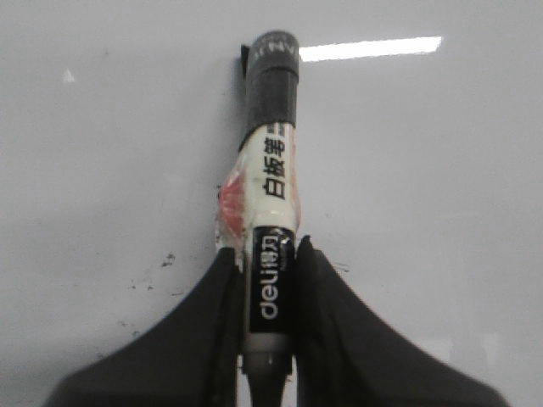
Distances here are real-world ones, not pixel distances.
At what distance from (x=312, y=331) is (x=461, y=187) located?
12.3cm

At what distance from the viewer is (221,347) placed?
7.6 centimetres

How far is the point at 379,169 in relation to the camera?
0.182 metres

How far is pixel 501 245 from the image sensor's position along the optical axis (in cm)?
19.2

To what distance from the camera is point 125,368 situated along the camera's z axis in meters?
0.062

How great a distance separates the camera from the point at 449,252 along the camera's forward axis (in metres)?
0.192

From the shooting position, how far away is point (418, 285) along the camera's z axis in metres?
0.196

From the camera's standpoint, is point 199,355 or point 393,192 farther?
point 393,192

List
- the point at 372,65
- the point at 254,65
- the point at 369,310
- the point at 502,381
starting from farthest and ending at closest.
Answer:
the point at 502,381
the point at 372,65
the point at 254,65
the point at 369,310

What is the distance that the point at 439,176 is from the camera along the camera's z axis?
0.601ft

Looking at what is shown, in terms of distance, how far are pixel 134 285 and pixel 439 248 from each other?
14.0 centimetres

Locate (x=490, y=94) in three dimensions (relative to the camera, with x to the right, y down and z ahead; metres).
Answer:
(0.091, -0.038, 0.175)

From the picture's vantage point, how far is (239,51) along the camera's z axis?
0.555ft

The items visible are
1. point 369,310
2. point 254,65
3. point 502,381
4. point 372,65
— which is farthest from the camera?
point 502,381

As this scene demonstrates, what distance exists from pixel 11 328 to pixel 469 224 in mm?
216

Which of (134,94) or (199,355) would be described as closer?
(199,355)

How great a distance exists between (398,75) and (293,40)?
5.0 cm

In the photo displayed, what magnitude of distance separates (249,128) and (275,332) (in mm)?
66

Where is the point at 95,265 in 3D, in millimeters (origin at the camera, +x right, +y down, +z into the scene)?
(-80, 37, 189)

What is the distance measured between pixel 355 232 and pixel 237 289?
0.323 ft

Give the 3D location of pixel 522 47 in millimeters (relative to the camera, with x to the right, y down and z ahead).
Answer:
(102, -56, 171)

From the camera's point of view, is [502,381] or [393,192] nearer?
[393,192]

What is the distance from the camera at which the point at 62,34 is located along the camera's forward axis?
0.166 m
